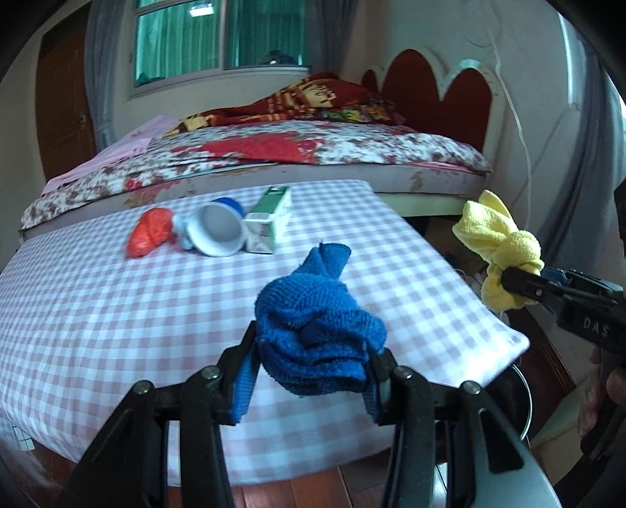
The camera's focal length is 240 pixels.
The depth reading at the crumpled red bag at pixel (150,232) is 32.1 cm.
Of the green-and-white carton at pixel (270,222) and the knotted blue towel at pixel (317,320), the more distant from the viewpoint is the green-and-white carton.
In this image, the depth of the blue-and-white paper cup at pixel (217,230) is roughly 33.5 cm.
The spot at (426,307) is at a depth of 25.3 cm.
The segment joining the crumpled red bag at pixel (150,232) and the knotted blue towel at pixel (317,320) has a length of 35.1 cm.
